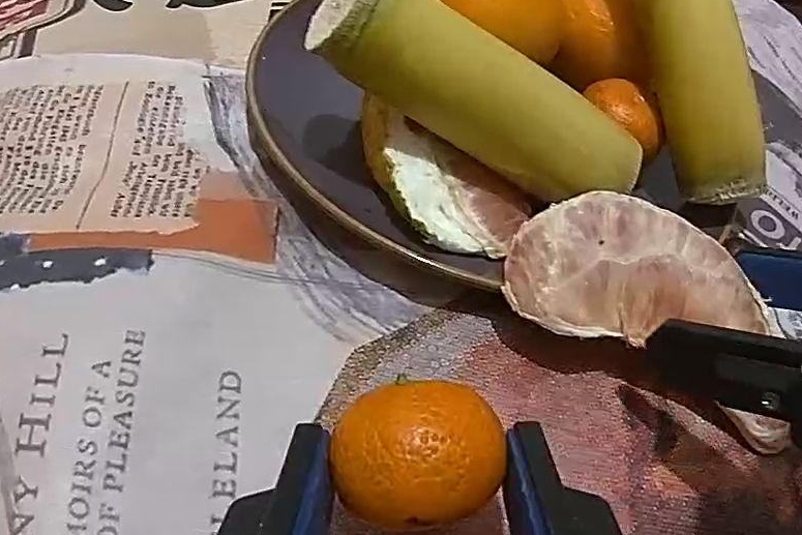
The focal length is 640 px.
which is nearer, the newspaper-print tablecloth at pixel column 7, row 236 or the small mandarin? The small mandarin is closer to the camera.
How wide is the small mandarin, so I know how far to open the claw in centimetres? About 3.1 centimeters, judging by the image.
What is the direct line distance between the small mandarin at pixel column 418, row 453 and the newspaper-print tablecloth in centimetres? Close to 14.3 centimeters.
